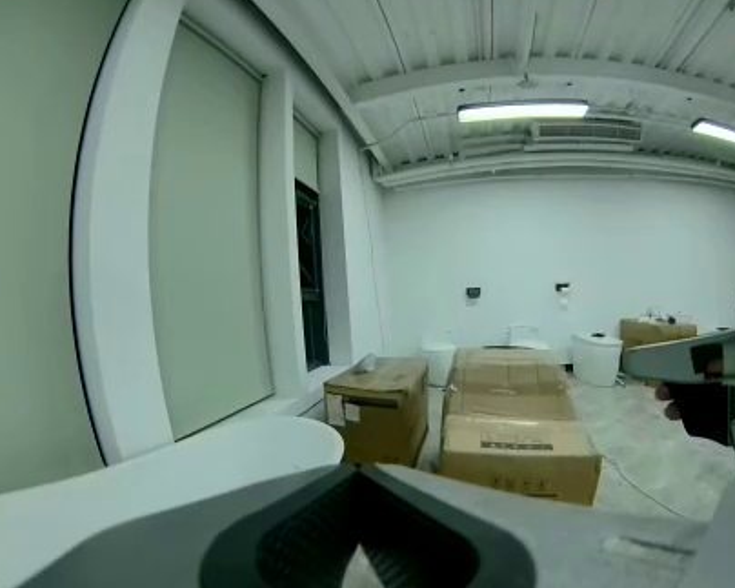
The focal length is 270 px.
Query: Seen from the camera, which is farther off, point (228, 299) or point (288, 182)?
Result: point (288, 182)
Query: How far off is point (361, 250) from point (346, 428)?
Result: about 1.70 m
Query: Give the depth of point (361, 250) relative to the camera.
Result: about 2.59 m
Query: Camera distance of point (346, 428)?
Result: about 1.28 m
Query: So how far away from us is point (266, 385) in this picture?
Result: about 1.45 m
